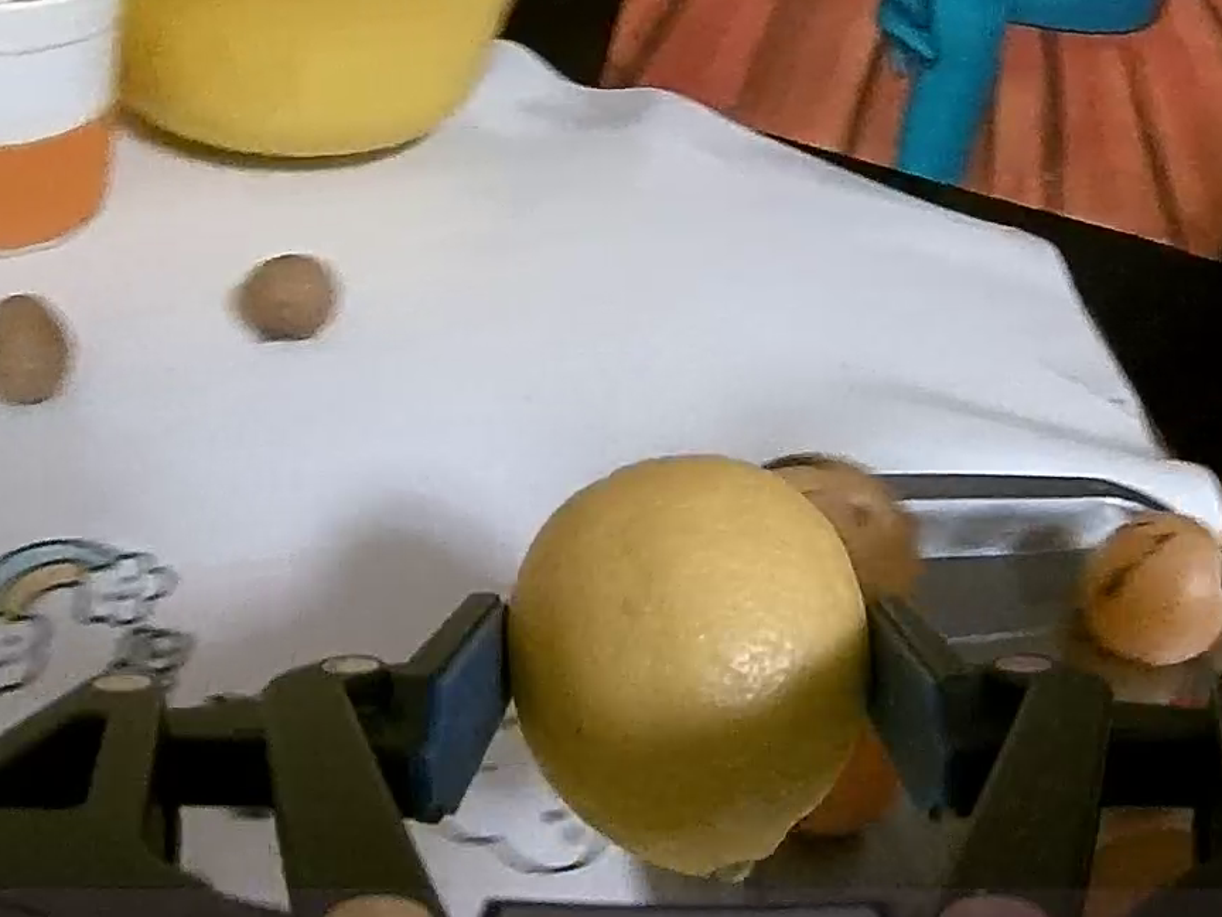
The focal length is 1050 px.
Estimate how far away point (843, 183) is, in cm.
54.1
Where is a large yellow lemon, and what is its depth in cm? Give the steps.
Location: (688, 612)
Edge pixels: (509, 666), (866, 666)
Span in pixels = 866 - 509 = 357 px
Real span ≈ 4.9 cm
Depth = focal length · real span / span in pixels = 1050 · 4.9 / 357 = 14.4 cm
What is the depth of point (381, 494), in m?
0.267
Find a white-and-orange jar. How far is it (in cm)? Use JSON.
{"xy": [12, 6], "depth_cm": 24.9}
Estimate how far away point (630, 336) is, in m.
0.364
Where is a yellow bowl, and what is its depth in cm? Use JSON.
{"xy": [255, 50], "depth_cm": 33.8}
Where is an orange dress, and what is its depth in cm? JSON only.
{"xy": [1151, 133], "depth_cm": 83.2}
